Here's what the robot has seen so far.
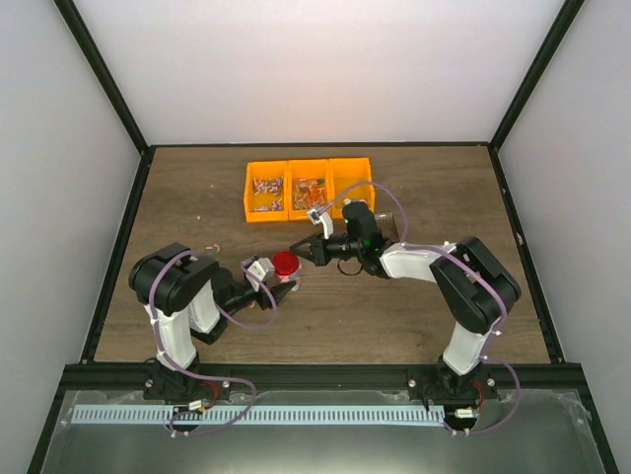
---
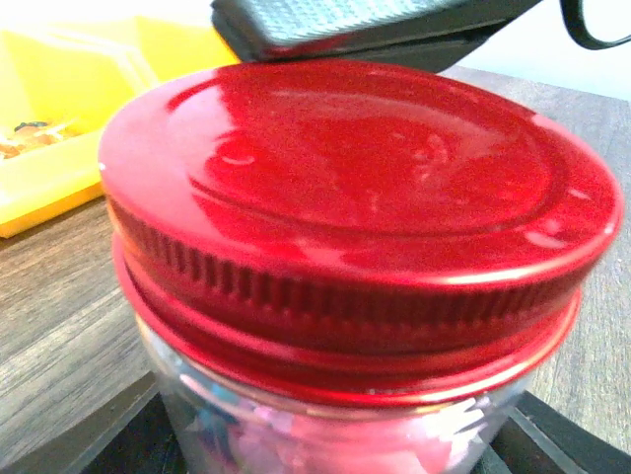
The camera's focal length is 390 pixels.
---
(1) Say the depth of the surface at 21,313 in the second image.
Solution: 16.2 centimeters
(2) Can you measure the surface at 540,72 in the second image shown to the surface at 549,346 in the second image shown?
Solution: 69.8 centimeters
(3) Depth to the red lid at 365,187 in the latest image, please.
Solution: 5.1 centimeters
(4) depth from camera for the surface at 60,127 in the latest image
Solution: 30.3 centimeters
